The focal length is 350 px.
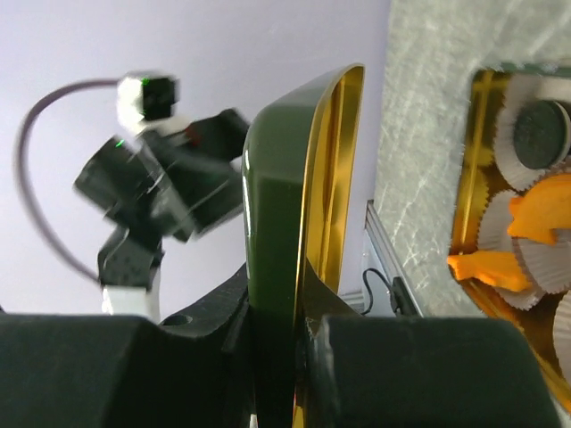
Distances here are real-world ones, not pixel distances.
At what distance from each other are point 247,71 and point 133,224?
312 millimetres

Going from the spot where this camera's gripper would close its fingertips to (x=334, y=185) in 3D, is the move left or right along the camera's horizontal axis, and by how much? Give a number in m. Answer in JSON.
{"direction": "right", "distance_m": 0.031}

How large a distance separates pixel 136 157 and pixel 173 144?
89 mm

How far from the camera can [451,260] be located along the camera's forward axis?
297 mm

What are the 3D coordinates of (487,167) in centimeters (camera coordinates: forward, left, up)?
(26.8, -15.0, 3.4)

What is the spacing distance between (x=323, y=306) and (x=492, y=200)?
0.245 m

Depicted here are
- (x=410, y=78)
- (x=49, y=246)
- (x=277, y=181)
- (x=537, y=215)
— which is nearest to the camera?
(x=277, y=181)

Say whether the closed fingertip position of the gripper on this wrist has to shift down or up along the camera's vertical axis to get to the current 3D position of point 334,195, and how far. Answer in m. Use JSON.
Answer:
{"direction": "up", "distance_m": 0.029}

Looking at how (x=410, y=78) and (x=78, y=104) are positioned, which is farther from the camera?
(x=78, y=104)

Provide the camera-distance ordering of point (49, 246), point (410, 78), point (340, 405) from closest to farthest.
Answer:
point (340, 405) < point (410, 78) < point (49, 246)

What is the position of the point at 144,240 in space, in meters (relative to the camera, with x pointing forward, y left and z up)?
(0.391, 0.164, -0.032)

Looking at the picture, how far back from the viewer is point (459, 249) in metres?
0.296

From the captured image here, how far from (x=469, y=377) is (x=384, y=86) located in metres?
0.591

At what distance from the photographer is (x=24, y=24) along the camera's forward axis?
1.619 ft

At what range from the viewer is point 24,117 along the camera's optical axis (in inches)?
22.23

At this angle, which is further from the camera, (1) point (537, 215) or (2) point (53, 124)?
(2) point (53, 124)

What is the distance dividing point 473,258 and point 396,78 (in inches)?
12.83

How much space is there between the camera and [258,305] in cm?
8.4

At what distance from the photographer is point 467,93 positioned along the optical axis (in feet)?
1.114

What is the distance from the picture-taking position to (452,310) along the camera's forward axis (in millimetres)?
422

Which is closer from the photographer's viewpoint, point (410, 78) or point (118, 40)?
point (410, 78)

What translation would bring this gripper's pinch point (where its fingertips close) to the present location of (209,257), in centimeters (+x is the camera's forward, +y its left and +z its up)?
(61.4, 17.5, -8.0)

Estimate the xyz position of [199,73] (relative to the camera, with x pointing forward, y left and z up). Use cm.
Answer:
(55.5, 14.7, 22.0)

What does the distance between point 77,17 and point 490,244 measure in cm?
59.7

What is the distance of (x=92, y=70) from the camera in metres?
0.537

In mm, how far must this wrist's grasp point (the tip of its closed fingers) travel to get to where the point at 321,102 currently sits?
78

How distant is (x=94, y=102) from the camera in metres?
0.562
